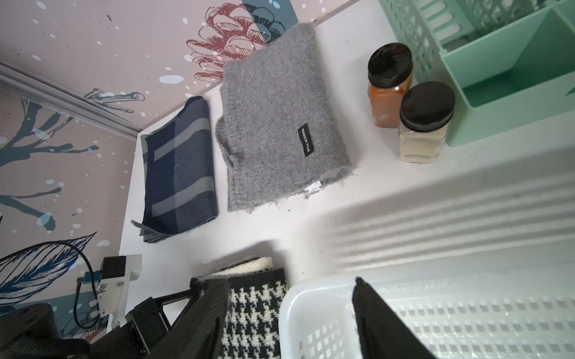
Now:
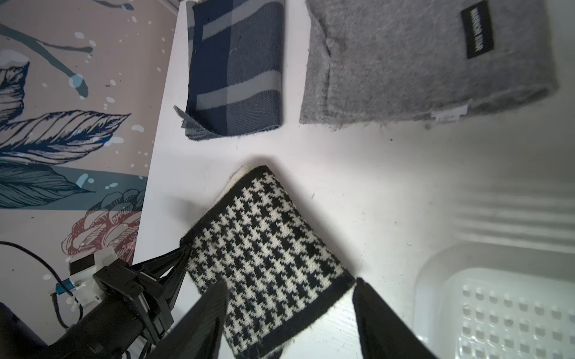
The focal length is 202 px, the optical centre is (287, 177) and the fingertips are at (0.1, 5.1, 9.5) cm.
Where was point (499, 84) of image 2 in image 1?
[321, 170]
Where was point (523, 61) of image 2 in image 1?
[327, 156]
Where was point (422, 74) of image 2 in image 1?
[287, 168]
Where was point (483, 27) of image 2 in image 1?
[308, 139]
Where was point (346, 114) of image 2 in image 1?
[249, 203]
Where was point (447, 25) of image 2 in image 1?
[294, 137]
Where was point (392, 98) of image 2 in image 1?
[274, 186]
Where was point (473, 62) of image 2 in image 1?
[308, 158]
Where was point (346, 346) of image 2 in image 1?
out of view
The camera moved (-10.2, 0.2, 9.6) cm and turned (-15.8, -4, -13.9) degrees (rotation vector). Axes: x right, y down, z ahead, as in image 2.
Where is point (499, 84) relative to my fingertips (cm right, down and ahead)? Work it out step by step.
In image 1: (321, 170)
Lens distortion: small
Corrected for the turn = (321, 170) rotated by (15.8, 4, 13.9) degrees = (345, 123)
Parallax in x = 345 − 499 = -154 px
Pixels from centre = 345 − 287 = 58 px
Depth = (focal length × move right − pixels from centre × move ahead) / parallax = (202 × (-10.2) − 58 × 9.6) / (-154) = (-2060.4 − 556.8) / (-154) = -2617.2 / (-154) = 17.0 cm
Right of the camera ≈ 18.0 cm
Down from the camera ≈ -7.4 cm
From the fingertips = (right, down, depth) − fingertips = (18.0, -7.4, 17.0) − (0.1, 5.1, 9.5) = (17.9, -12.5, 7.5) cm
Between the fingers? no
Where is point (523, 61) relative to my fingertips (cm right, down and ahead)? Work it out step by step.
In image 1: (327, 156)
Lens distortion: small
Corrected for the turn = (327, 156) rotated by (15.8, 4, 13.9) degrees = (356, 109)
Parallax in x = 356 − 523 = -167 px
Pixels from centre = 356 − 287 = 69 px
Depth = (focal length × move right − pixels from centre × move ahead) / parallax = (202 × (-10.2) − 69 × 9.6) / (-167) = (-2060.4 − 662.4) / (-167) = -2722.8 / (-167) = 16.3 cm
Right of the camera ≈ 19.2 cm
Down from the camera ≈ -8.8 cm
From the fingertips = (right, down, depth) − fingertips = (19.2, -8.8, 16.3) − (0.1, 5.1, 9.5) = (19.1, -13.9, 6.8) cm
Between the fingers? no
